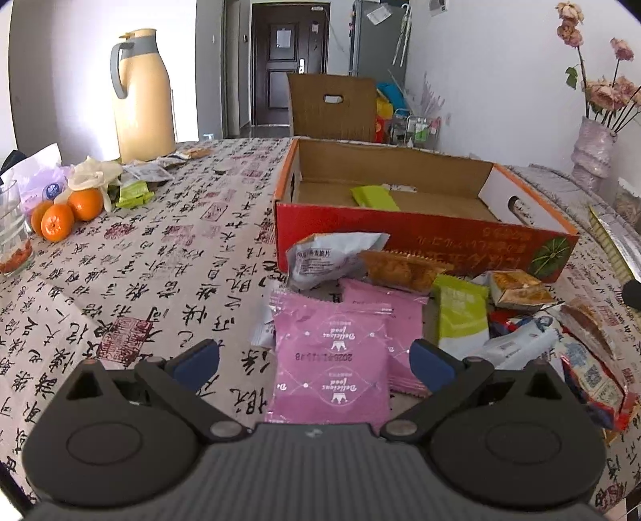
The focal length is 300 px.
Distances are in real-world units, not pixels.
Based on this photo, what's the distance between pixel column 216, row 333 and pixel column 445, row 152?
201.6 cm

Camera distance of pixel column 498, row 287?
21.8 cm

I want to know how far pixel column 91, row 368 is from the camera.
7.1 cm

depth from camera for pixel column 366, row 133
118.4 cm

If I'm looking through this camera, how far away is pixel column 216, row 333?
20.8 cm

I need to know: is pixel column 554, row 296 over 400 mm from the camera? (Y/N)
N

